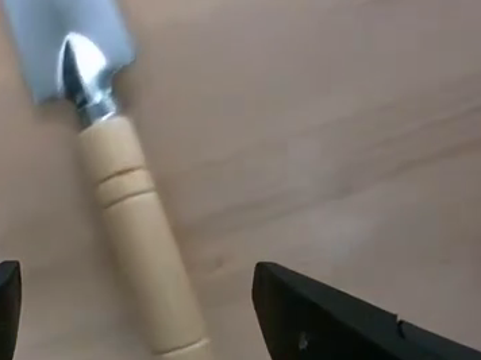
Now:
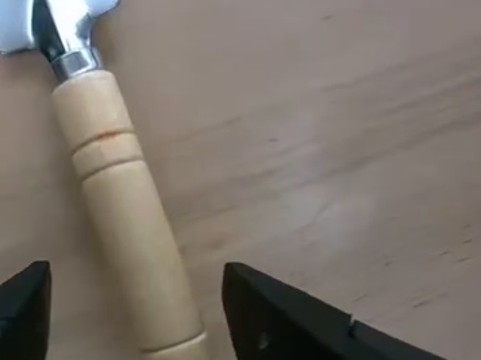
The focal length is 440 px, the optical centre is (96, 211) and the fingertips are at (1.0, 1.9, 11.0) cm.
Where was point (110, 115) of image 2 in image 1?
[127, 154]
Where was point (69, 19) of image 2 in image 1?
[92, 74]
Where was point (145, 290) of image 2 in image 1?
[154, 301]
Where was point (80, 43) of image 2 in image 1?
[101, 93]
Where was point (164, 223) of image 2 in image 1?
[172, 245]
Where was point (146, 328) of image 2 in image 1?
[155, 333]
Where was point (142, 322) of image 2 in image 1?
[152, 328]
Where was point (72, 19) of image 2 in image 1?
[95, 73]
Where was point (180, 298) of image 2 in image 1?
[183, 308]
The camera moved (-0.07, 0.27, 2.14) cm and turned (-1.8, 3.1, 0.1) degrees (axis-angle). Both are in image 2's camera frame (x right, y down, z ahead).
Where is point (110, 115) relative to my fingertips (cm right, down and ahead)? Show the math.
In image 1: (127, 154)
Lens distortion: small
Corrected for the turn = (127, 154) rotated by (1.8, -3.1, -0.1) degrees = (103, 140)
Disparity in y = 140 − 115 = 25 px
Pixels from centre = 140 − 211 = -71 px
Depth = (focal length × move down − pixels from centre × move ahead) / disparity = (440 × 0.27 − (-71) × 2.14) / 25 = (118.8 − (-151.94)) / 25 = 270.74 / 25 = 10.8 cm
Right of the camera = (x − centre x) × depth / focal length = (110 − 96) × 10.8 / 440 = 0.3 cm
Down from the camera = (y − centre y) × depth / focal length = (115 − 211) × 10.8 / 440 = -2.4 cm
From the fingertips = (right, down, depth) − fingertips = (0.3, -2.4, 10.8) − (1.0, 1.9, 11.0) = (-0.7, -4.3, -0.2) cm
Is that point where the fingertips would close? no
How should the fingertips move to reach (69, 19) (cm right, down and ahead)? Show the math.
In image 1: (92, 74)
Lens distortion: small
Corrected for the turn = (92, 74) rotated by (1.8, -3.1, -0.1) degrees = (68, 58)
Disparity in y = 58 − 19 = 39 px
Pixels from centre = 58 − 211 = -153 px
Depth = (focal length × move down − pixels from centre × move ahead) / disparity = (440 × 0.27 − (-153) × 2.14) / 39 = (118.8 − (-327.42)) / 39 = 446.22 / 39 = 11.4 cm
Right of the camera = (x − centre x) × depth / focal length = (69 − 96) × 11.4 / 440 = -0.7 cm
Down from the camera = (y − centre y) × depth / focal length = (19 − 211) × 11.4 / 440 = -5.0 cm
From the fingertips = (right, down, depth) − fingertips = (-0.7, -5.0, 11.4) − (1.0, 1.9, 11.0) = (-1.7, -6.9, 0.4) cm
Is that point where the fingertips would close? no
